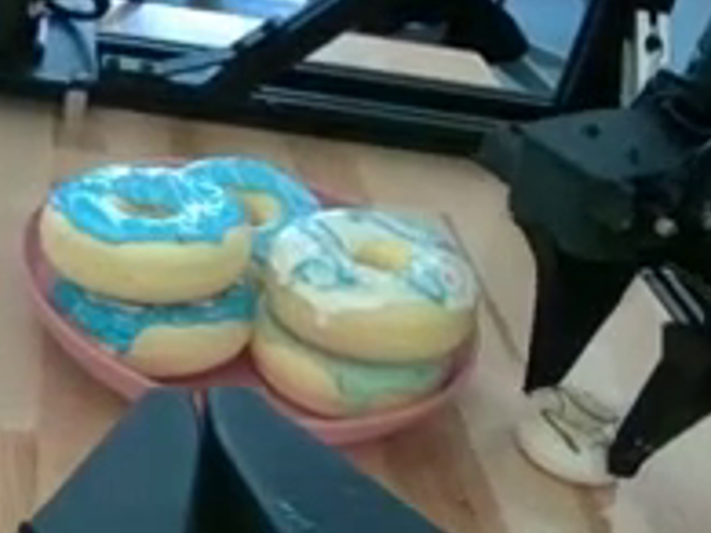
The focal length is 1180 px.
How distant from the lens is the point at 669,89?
0.47 metres

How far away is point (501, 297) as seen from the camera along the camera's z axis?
64.3cm

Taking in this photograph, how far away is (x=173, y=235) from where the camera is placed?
1.509ft

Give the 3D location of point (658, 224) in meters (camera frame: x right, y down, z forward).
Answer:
(0.100, -0.015, 0.434)

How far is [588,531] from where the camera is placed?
0.49 meters

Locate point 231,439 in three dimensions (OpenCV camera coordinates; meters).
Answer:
(-0.010, 0.013, 0.092)

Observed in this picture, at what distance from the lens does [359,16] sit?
2.326 ft

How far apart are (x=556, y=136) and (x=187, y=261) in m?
0.14

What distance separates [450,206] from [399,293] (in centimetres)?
25.0

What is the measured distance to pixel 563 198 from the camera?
0.44m

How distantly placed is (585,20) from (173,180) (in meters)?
0.35

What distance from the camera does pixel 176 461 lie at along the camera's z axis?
0.283 feet

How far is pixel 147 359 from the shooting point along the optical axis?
0.46 m

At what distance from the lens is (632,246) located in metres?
0.43

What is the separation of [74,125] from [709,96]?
1.192 feet

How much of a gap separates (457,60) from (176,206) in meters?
0.47

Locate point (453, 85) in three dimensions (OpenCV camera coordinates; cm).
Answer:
(6.1, -12.1, 81.6)
